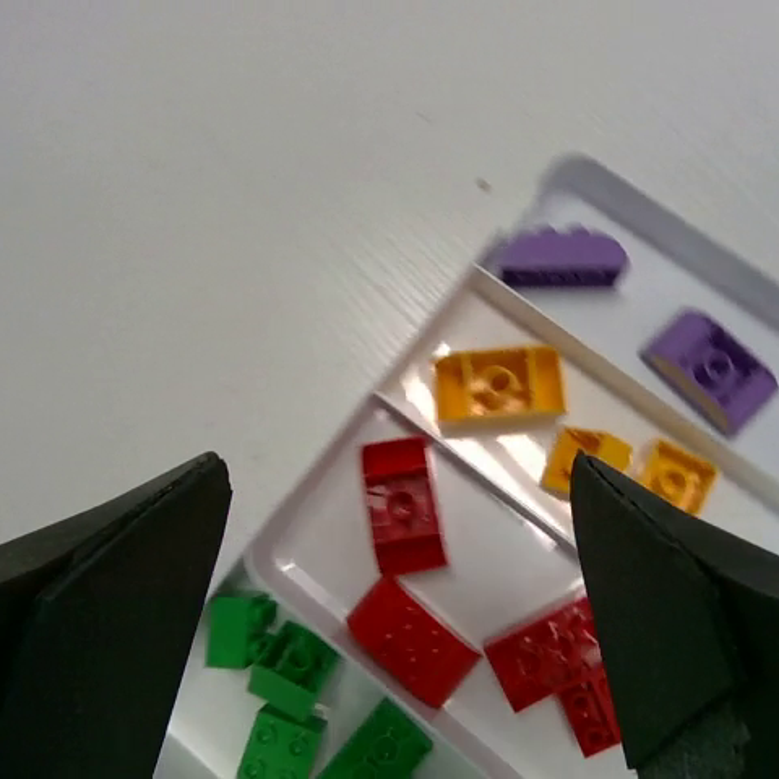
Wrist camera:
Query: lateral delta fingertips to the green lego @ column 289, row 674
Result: Centering the tool tip on the green lego @ column 289, row 674 calls for a sideways translation of 2.2 inches left.
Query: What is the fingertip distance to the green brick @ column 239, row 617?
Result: The gap from the gripper tips to the green brick @ column 239, row 617 is around 7.3 inches.
